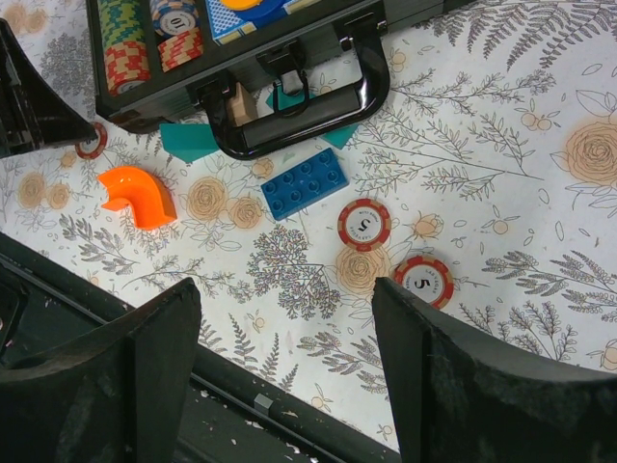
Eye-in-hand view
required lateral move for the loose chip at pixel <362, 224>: right
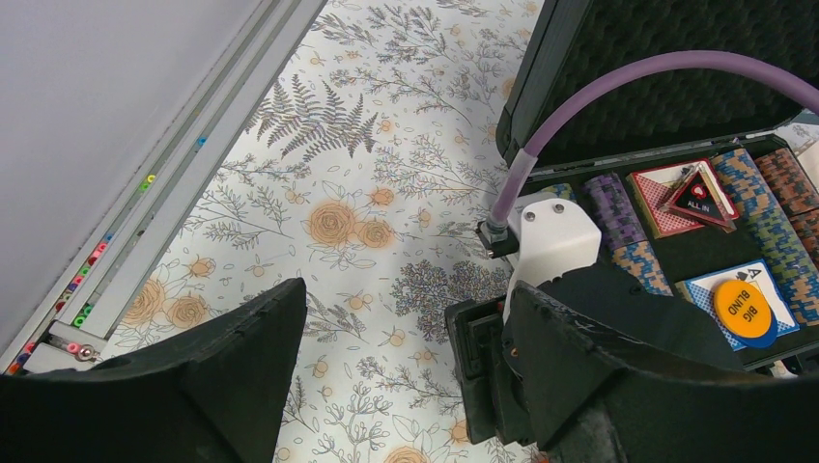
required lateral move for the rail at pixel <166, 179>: left
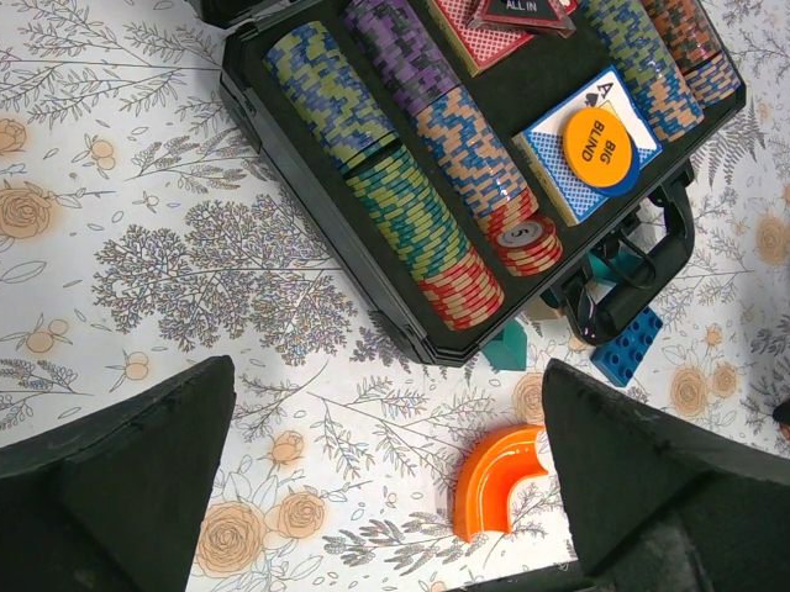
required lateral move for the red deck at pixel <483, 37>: right
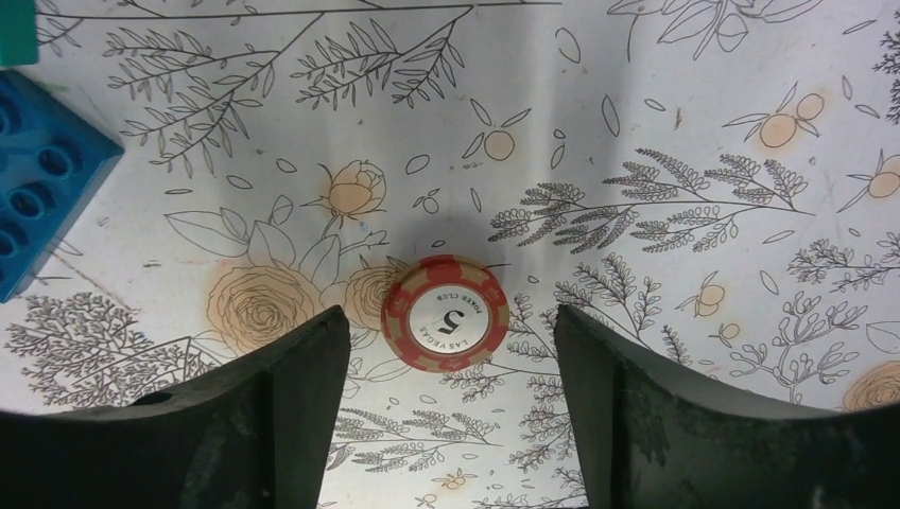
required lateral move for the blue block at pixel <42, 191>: left
